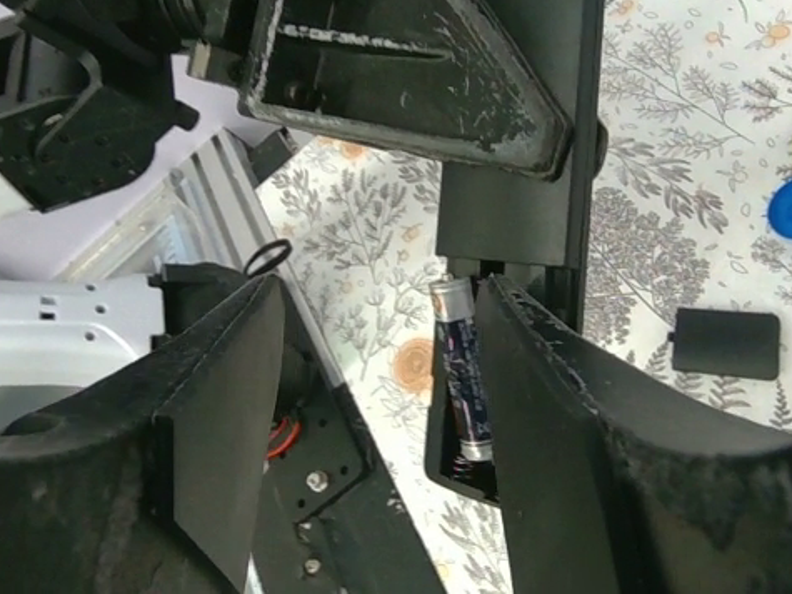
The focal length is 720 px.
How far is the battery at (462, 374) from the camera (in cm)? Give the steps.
Actual size ≈ 4.2 cm
Edge pixels: (449, 279), (474, 461)
Apparent size = sqrt((474 - 449)^2 + (461 - 279)^2) = 184 px
Depth = focal length * actual size / apparent size = 720 * 4.2 / 184 = 16.4 cm
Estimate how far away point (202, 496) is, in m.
0.086
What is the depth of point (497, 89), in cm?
15.9
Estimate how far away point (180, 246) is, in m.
0.711
